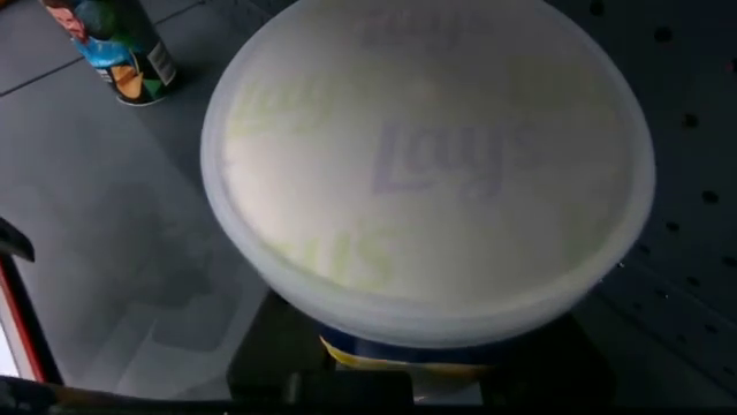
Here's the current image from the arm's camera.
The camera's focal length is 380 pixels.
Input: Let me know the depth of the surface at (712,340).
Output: I'd say 7.8 in.
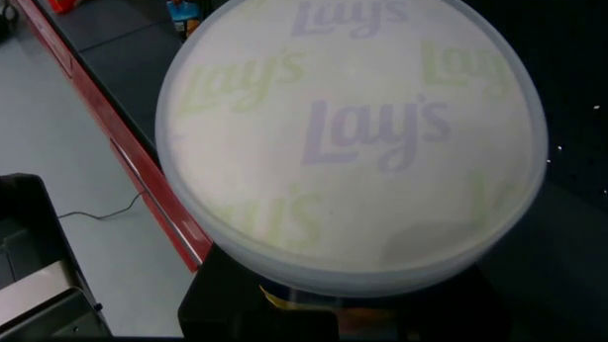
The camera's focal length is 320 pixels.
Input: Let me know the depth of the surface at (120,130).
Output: I'd say 15.9 in.
